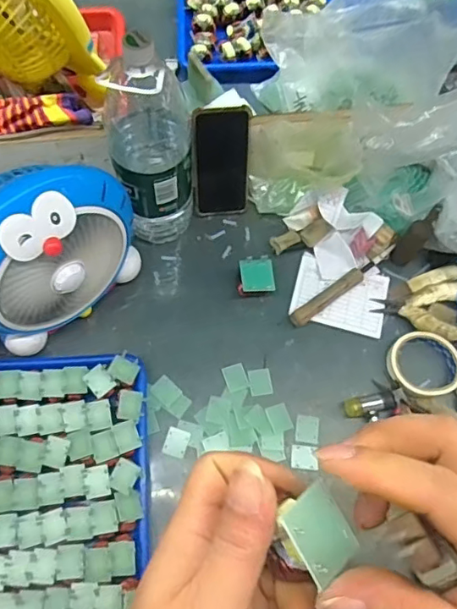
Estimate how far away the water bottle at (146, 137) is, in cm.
67.8
